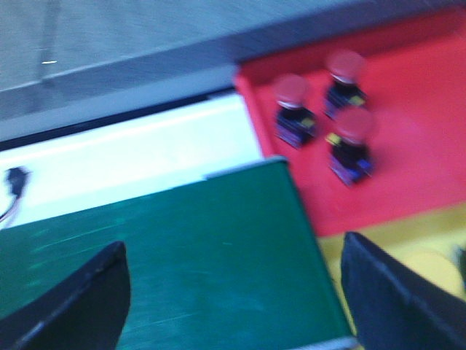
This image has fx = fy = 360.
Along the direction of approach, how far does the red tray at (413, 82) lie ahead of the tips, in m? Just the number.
0.357
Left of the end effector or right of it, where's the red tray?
right
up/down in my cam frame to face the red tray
up
